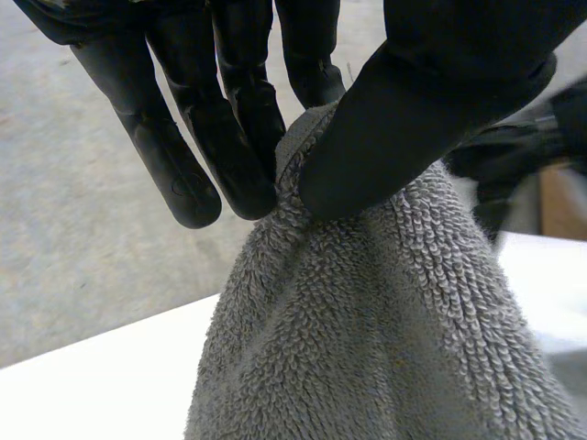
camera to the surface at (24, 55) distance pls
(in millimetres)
590

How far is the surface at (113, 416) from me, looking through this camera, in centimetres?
43.2

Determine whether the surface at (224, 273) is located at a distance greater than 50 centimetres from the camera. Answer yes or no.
yes

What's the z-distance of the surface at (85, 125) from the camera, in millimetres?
639

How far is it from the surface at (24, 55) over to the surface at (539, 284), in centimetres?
90.2

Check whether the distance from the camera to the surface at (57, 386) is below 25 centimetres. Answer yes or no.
no

